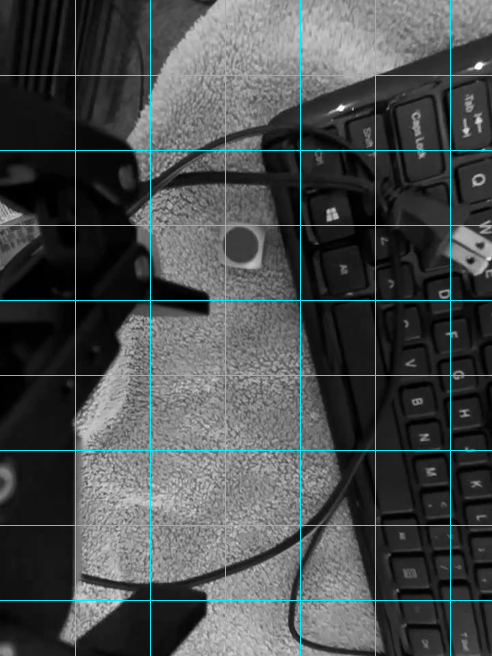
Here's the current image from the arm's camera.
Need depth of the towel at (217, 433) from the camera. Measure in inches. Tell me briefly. 10.5 in from the camera.
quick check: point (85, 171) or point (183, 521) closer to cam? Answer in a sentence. The nearer one is point (85, 171).
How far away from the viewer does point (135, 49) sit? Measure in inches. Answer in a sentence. Point (135, 49) sits about 9.2 in away.
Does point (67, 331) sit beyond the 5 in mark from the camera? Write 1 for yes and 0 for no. 0
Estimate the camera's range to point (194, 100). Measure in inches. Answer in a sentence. Its depth is about 8.5 in.
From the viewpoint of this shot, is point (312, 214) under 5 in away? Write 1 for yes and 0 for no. 0
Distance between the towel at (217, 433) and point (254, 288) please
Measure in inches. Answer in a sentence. They're about 3.2 in apart.
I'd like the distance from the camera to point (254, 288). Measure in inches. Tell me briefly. Roughly 9.6 in from the viewpoint.
